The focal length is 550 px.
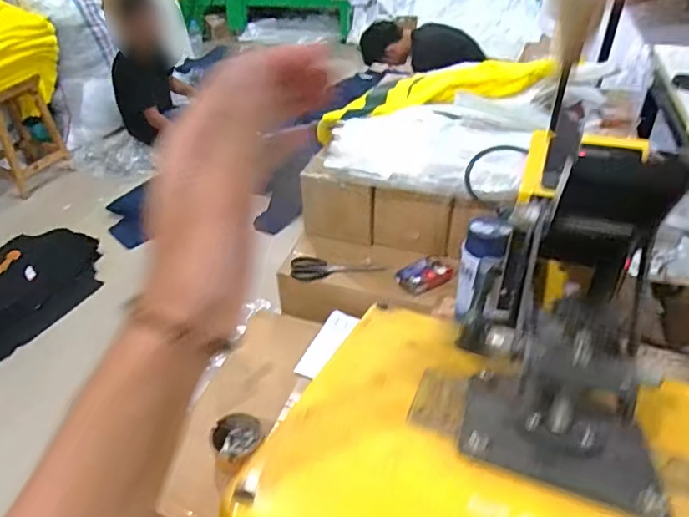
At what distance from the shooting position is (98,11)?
2287 mm

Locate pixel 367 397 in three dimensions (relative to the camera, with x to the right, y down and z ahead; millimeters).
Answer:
(18, 114, 449)

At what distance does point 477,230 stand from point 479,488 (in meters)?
0.462

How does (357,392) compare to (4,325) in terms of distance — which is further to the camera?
(4,325)

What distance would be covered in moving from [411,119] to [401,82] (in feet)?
0.605

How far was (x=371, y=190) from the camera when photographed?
1.040 metres

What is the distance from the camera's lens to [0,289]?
180.5cm

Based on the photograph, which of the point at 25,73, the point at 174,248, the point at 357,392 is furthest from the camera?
the point at 25,73

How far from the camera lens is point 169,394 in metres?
0.248

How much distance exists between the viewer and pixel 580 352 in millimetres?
415

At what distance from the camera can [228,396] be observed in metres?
0.970

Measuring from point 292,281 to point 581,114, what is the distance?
0.719 meters

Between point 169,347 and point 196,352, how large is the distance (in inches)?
0.56

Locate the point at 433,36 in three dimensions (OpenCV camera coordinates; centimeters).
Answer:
(36.3, -92.5, 231.7)

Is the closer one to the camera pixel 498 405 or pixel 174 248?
pixel 174 248

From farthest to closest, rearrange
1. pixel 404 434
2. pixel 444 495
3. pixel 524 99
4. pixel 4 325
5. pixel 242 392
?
1. pixel 4 325
2. pixel 524 99
3. pixel 242 392
4. pixel 404 434
5. pixel 444 495

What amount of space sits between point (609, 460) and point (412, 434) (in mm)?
137

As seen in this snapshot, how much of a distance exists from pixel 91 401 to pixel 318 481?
0.524ft

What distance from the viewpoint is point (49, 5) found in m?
2.071

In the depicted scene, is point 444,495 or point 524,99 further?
point 524,99

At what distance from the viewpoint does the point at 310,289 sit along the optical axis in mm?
1042

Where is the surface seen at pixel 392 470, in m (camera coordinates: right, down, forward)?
(0.032, 0.142, 0.367)

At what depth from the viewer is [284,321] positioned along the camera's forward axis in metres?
1.047
